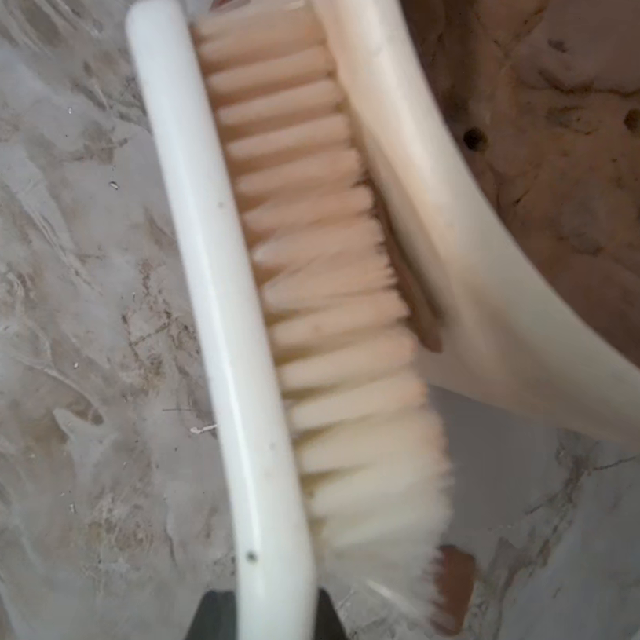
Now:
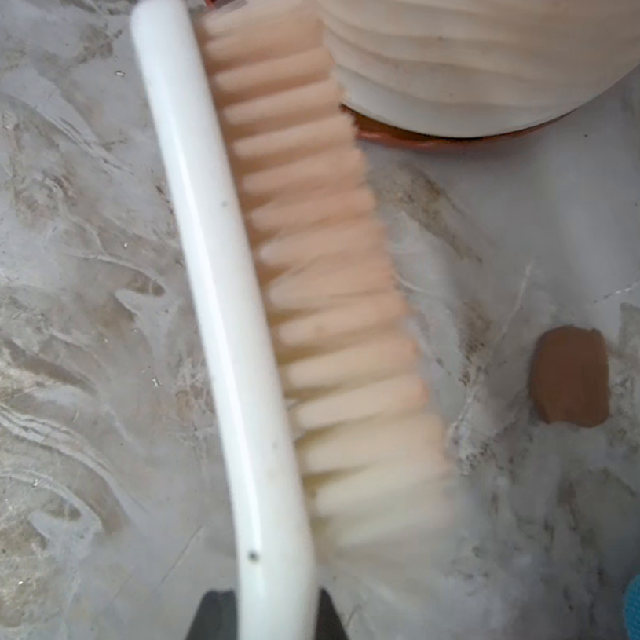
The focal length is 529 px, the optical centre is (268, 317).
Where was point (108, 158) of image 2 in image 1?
[80, 270]
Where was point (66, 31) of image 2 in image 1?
[69, 120]
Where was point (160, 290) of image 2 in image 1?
[99, 420]
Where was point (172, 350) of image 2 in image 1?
[96, 480]
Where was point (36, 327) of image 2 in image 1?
out of view
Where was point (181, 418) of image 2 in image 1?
[88, 548]
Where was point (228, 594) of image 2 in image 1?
on the gripper
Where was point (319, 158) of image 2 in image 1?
moved
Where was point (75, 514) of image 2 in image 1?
out of view
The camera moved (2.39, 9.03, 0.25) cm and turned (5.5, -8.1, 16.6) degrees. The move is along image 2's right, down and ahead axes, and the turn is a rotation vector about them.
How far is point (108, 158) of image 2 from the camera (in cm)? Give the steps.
In image 1: (80, 270)
Lens distortion: small, but non-square pixels can throw off triangulation
Depth ≈ 23.9 cm
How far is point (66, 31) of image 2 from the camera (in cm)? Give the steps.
In image 1: (69, 120)
Lens distortion: small, but non-square pixels can throw off triangulation
Depth ≈ 24.6 cm
